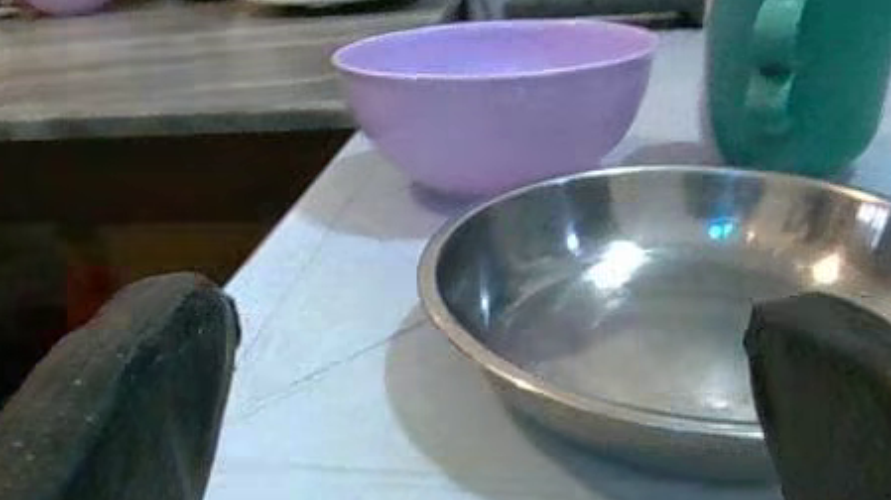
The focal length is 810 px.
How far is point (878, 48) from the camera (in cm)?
31.8
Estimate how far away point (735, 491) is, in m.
0.188
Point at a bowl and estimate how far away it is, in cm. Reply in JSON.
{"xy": [491, 108], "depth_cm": 30.7}
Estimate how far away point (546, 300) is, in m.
0.262
